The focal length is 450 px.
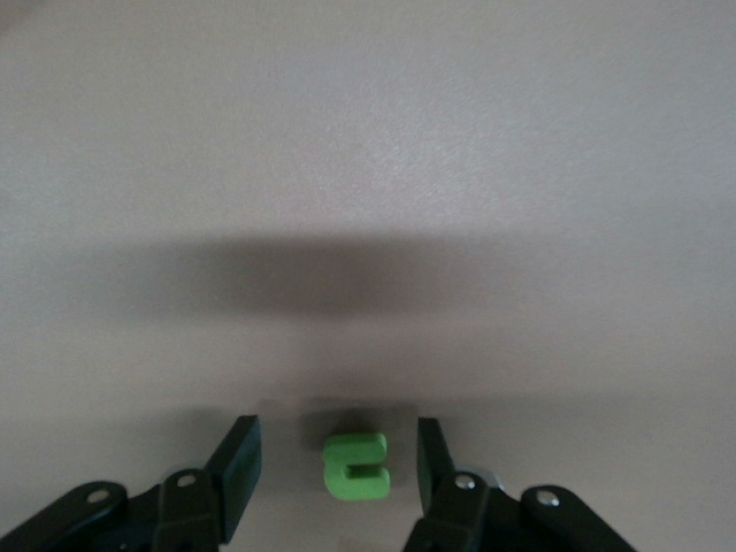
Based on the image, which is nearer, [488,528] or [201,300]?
[488,528]

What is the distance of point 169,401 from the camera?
0.567ft

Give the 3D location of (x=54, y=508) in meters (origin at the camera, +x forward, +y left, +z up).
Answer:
(0.102, 0.073, -0.053)

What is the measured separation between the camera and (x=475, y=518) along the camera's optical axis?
0.10m

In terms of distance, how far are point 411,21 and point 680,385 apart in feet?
0.55

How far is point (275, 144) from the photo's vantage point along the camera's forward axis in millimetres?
160

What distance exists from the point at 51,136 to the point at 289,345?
0.381 ft

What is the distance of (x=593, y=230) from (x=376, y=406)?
0.10 meters

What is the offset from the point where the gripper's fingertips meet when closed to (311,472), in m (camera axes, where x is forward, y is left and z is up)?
(0.012, 0.013, -0.017)

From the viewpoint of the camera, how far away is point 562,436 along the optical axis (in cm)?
17.1

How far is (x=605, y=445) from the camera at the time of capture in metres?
0.17

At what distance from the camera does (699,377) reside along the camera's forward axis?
0.17m

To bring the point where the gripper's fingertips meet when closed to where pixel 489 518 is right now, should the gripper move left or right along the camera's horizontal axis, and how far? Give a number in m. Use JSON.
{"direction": "right", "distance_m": 0.039}

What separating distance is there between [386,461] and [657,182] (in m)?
0.14

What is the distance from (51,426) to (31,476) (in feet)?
0.08

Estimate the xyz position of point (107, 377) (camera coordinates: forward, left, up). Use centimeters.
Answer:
(17.2, 10.3, -3.9)

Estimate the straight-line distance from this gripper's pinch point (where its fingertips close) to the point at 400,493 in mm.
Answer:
37

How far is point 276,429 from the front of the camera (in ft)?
0.57

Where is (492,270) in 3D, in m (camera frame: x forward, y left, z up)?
(0.164, -0.045, 0.003)

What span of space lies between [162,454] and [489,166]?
0.550 feet

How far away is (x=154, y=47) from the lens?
15.7 cm

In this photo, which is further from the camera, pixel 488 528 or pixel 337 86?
pixel 337 86

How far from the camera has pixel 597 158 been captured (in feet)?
0.52

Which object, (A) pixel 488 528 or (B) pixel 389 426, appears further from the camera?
(B) pixel 389 426

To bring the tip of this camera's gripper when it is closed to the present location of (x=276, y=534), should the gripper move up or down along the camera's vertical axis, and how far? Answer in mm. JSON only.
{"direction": "down", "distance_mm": 44}
